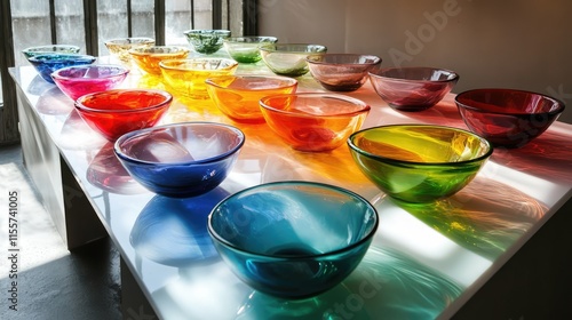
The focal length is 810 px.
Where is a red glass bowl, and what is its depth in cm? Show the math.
Pixel: (314, 119)
Edge pixels: (264, 117), (364, 120)
Apparent size = sqrt((364 - 264)**2 + (120 - 117)**2) = 100 px
Physical size ~ 13.0 cm
Depth = focal length * physical size / apparent size = 810 * 13.0 / 100 = 105.3 cm
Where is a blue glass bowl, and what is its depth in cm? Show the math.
Pixel: (293, 236)
Edge pixels: (213, 238), (374, 232)
Apparent size = sqrt((374 - 213)**2 + (238 - 232)**2) = 161 px
Physical size ~ 16.3 cm
Depth = focal length * physical size / apparent size = 810 * 16.3 / 161 = 82.0 cm
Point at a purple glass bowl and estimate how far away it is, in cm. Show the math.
Pixel: (181, 157)
Edge pixels: (119, 160), (238, 152)
Apparent size = sqrt((238 - 119)**2 + (160 - 152)**2) = 119 px
Physical size ~ 14.6 cm
Depth = focal length * physical size / apparent size = 810 * 14.6 / 119 = 99.4 cm
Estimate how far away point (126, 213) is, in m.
0.906
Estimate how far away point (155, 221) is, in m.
0.889
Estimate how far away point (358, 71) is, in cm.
138.2
